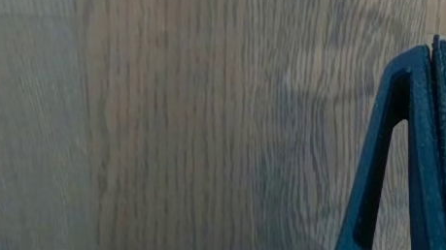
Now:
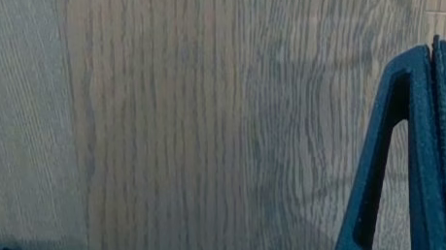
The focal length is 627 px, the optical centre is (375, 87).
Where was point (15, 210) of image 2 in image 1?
[28, 227]
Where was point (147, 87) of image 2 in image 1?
[160, 107]
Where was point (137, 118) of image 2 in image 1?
[149, 137]
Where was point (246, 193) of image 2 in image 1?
[252, 210]
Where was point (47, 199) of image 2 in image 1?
[60, 216]
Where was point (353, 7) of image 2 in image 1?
[356, 30]
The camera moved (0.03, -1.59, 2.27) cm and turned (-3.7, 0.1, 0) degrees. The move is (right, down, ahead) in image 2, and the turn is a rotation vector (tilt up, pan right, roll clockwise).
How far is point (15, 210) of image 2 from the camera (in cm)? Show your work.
Match in image 1: (28, 227)
Lens distortion: small
Without the rotation = (28, 227) rotated by (3.7, -0.1, 0) degrees = (31, 185)
Shift in y = 185 − 210 = -25 px
Pixels from centre = 185 − 87 = 98 px
Depth = (focal length × move down − pixels from centre × move ahead) ÷ shift = (627 × (-1.59) − 98 × 2.27) ÷ (-25) = (-996.93 − 222.46) ÷ (-25) = -1219.39 ÷ (-25) = 48.8 cm
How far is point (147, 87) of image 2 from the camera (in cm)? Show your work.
Match in image 1: (160, 107)
Lens distortion: small
Without the rotation = (160, 107) rotated by (3.7, -0.1, 0) degrees = (159, 66)
Shift in y = 66 − 87 = -21 px
Pixels from centre = 66 − 87 = -21 px
Depth = (focal length × move down − pixels from centre × move ahead) ÷ shift = (627 × (-1.59) − (-21) × 2.27) ÷ (-21) = (-996.93 − (-47.67)) ÷ (-21) = -949.26 ÷ (-21) = 45.2 cm
